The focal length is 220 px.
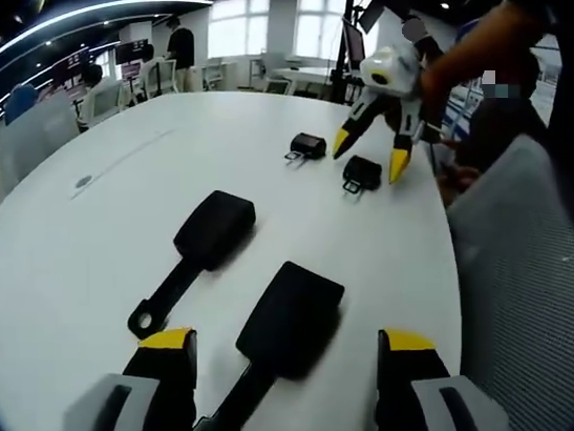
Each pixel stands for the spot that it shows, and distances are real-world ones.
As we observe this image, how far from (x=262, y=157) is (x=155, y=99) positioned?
0.869 meters

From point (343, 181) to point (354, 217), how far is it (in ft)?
0.239

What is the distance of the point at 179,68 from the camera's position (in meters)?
2.442

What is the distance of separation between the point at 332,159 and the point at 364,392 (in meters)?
0.319

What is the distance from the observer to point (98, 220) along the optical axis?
219 mm

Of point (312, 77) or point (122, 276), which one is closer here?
point (122, 276)

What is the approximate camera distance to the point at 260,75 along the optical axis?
388.1 centimetres

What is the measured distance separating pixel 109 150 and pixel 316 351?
0.563 meters

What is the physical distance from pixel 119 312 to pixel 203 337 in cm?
8.5

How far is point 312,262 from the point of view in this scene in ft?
0.643

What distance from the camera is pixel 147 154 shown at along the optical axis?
0.355 m

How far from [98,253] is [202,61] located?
548.0 centimetres

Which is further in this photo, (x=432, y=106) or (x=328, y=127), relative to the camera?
(x=328, y=127)

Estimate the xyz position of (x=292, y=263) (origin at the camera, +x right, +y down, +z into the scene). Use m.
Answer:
(0.004, 0.035, 0.159)

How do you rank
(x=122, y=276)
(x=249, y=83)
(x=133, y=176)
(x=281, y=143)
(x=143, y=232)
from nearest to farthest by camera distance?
(x=122, y=276)
(x=143, y=232)
(x=133, y=176)
(x=281, y=143)
(x=249, y=83)

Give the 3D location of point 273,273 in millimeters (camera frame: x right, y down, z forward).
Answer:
(-12, 50, 185)

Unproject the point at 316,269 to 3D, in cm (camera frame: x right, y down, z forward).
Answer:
(2.6, 4.7, 19.0)

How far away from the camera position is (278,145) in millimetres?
374

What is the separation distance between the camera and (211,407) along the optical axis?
0.099 meters

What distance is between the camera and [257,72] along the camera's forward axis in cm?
387.9

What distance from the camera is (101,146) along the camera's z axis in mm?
410

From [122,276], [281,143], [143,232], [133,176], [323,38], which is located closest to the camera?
[122,276]

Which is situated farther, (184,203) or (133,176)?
(133,176)
